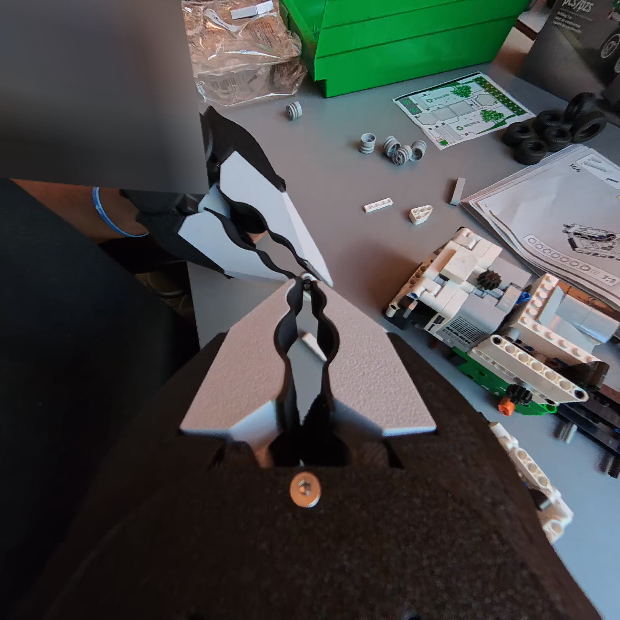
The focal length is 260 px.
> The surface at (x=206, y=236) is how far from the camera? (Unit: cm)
approx. 16.7cm
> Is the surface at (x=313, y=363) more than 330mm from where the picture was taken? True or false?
false
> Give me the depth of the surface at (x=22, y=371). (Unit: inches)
approx. 5.8in
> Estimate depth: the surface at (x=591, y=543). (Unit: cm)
approx. 16.9cm
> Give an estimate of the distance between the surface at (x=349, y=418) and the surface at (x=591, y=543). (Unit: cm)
approx. 23.6cm
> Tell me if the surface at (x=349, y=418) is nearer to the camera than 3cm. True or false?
false
